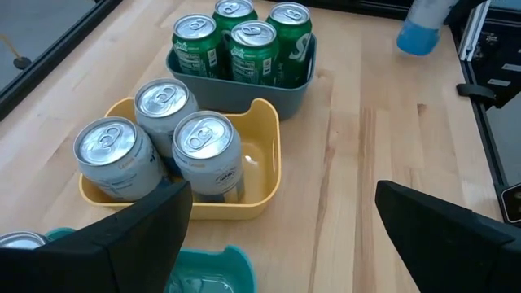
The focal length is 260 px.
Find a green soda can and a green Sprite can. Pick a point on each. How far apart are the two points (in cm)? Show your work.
Green soda can: pixel (196, 37), depth ≈ 32.1 cm
Green Sprite can: pixel (254, 44), depth ≈ 31.6 cm
Difference across the image ≈ 7.2 cm
Depth difference = 32.1 - 31.6 = 0.5 cm
Distance = √(difference across the image² + depth difference²) = √(7.2² + 0.5²) = 7.2 cm
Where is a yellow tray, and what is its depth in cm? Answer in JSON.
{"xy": [256, 123], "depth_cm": 34.9}
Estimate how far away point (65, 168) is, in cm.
36.0
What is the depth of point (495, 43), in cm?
60.0
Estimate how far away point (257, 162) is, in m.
0.366
